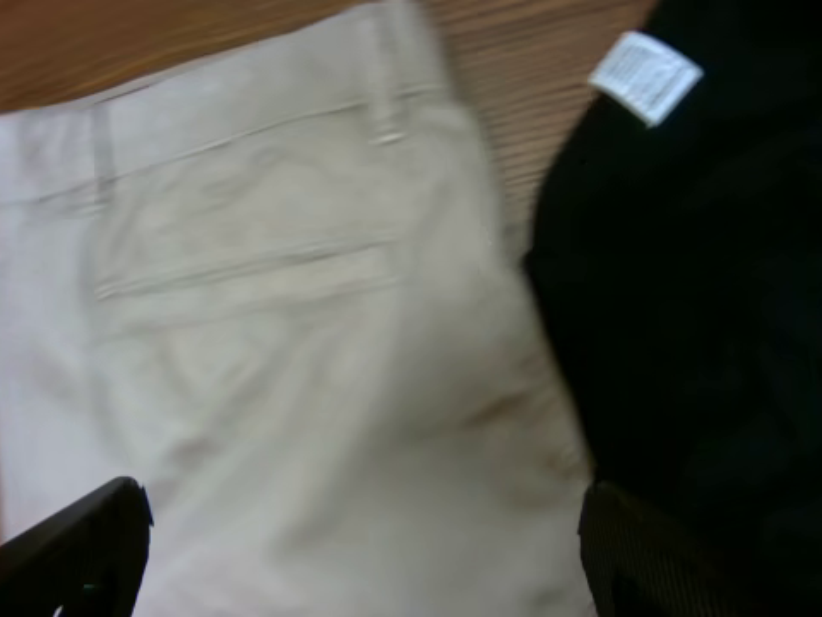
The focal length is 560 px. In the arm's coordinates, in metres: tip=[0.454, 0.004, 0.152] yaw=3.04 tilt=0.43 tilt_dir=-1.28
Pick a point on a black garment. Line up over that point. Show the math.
Black garment: at (720, 264)
Going straight down, the gripper lands at: (427, 372)
Gap right in the picture ≈ 0.112 m
Gap up in the picture ≈ 0.048 m
Picture right, in the arm's axes = (cos(yaw), sin(yaw)) = (cos(3.04), sin(3.04)) = (-0.995, 0.101)
Picture up, in the arm's axes = (-sin(yaw), cos(yaw)) = (-0.101, -0.995)
Move = gap right × picture right + gap up × picture up = 0.112 × (-0.995, 0.101) + 0.048 × (-0.101, -0.995) = (-0.116, -0.036) m
Goal = tip + move = (0.454, 0.004) + (-0.116, -0.036) = (0.338, -0.032) m
Distance to move = √((-0.116)² + (-0.036)²) = 0.121 m
Lined up before the move (within 0.02 m)? 0.121 ≥ 0.02, so no
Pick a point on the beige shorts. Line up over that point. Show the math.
Beige shorts: at (259, 341)
Going straight down, the gripper lands at: (427, 372)
Gap right in the picture ≈ -0.081 m
Gap up in the picture ≈ 0.012 m
Picture right, in the arm's axes = (cos(yaw), sin(yaw)) = (cos(3.04), sin(3.04)) = (-0.995, 0.101)
Picture up, in the arm's axes = (-sin(yaw), cos(yaw)) = (-0.101, -0.995)
Move = gap right × picture right + gap up × picture up = -0.081 × (-0.995, 0.101) + 0.012 × (-0.101, -0.995) = (0.079, -0.020) m
Goal = tip + move = (0.454, 0.004) + (0.079, -0.020) = (0.533, -0.016) m
Distance to move = √(0.079² + (-0.020)²) = 0.081 m
Lined up before the move (within 0.02 m)? 0.081 ≥ 0.02, so no
